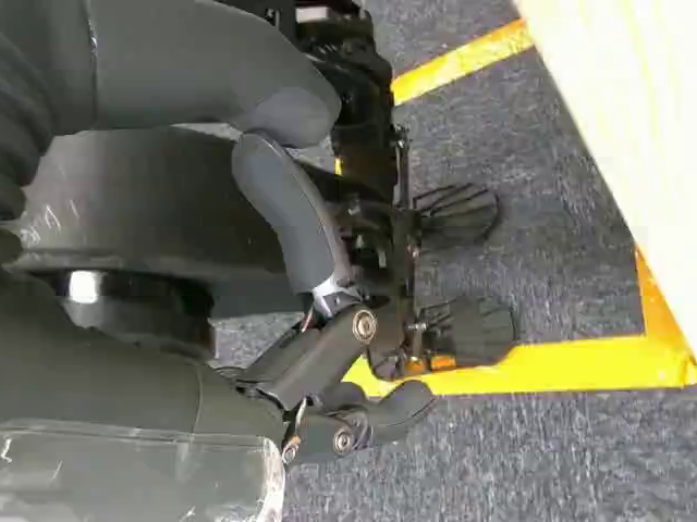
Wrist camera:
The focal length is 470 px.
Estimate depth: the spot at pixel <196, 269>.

Approx. 26.1 cm.

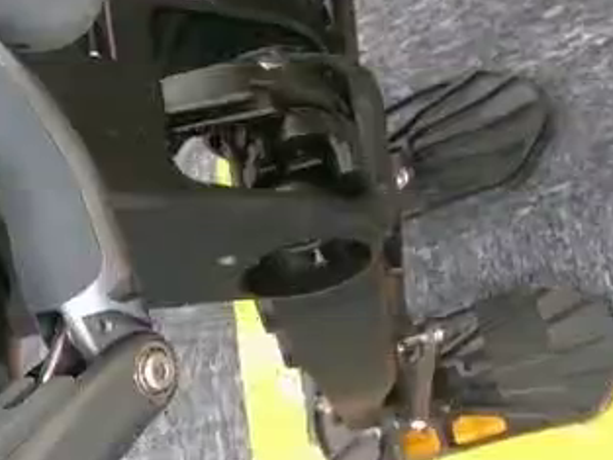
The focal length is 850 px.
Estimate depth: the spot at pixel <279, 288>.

Approx. 32.8 cm.

